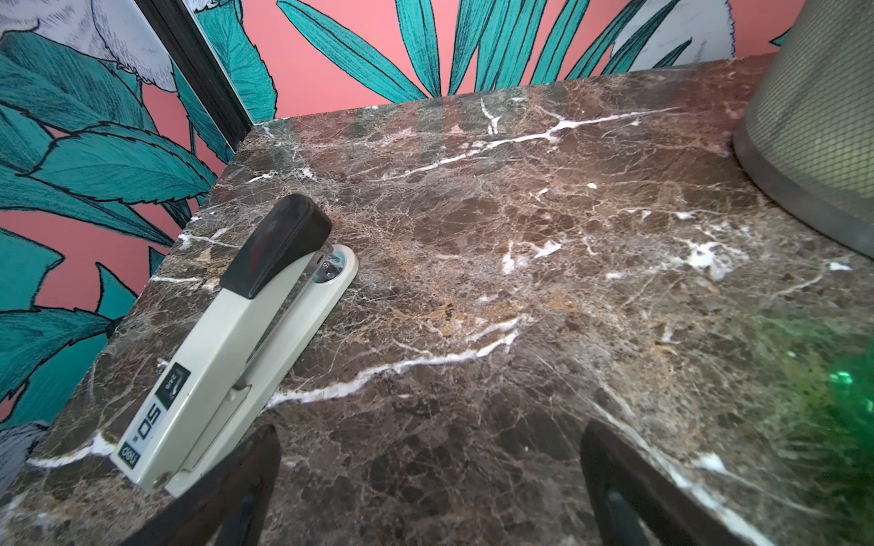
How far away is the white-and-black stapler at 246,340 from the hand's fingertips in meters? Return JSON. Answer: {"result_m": 0.113}
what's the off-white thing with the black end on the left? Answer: a stapler
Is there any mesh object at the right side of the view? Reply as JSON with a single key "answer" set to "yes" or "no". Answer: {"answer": "yes"}
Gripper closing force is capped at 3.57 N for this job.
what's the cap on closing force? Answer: 3.57 N
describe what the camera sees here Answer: An off-white and black stapler sits on a brown marble-patterned surface, with a mesh container and a green shiny object at the right edge and pink leaf-patterned walls behind.
